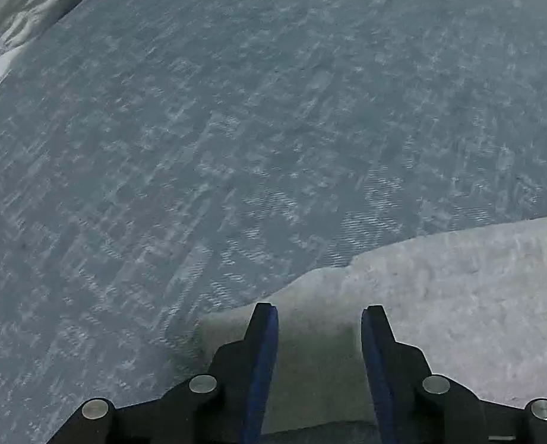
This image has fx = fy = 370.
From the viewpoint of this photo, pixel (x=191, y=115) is 8.3 in away.
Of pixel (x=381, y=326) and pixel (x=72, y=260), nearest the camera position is pixel (x=381, y=326).
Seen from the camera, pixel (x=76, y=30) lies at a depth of 10.1 in.
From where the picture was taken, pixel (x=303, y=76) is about 8.5 in away.
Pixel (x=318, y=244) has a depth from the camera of 6.8 in.
